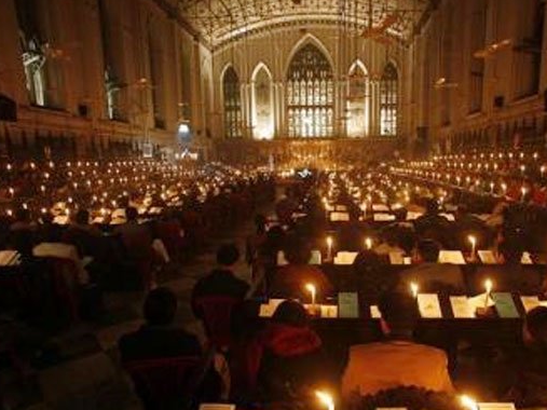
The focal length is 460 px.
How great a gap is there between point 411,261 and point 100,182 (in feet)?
46.2

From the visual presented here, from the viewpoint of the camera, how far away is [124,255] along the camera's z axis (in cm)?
858

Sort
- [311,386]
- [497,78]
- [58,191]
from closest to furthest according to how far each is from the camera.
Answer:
[311,386], [58,191], [497,78]

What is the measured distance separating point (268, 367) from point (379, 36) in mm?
12919

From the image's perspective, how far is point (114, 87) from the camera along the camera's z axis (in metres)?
24.1

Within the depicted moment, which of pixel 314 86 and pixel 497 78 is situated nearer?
pixel 497 78

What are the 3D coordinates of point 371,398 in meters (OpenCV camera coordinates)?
(0.58, 1.14, 2.64)

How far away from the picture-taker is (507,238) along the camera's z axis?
6.39 meters

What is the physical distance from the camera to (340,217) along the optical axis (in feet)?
30.9

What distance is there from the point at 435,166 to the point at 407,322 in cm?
1831

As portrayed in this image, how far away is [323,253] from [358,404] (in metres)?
3.91

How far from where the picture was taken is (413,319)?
4.65m

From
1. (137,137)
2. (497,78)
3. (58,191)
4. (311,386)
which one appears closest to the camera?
(311,386)

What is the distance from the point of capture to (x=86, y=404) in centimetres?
498

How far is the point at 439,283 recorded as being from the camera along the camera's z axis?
16.0 ft

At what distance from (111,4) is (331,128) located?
24513 mm

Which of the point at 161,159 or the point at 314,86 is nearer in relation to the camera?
the point at 161,159

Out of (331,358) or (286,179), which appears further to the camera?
(286,179)

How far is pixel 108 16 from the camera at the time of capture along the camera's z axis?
79.3 feet

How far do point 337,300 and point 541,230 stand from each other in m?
4.91

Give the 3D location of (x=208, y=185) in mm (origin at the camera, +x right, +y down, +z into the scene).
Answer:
(-3142, -982, 22762)

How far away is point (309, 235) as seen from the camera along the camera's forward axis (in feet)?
24.6

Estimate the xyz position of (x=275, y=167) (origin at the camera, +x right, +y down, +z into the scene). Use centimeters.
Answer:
(23, -314, 3856)
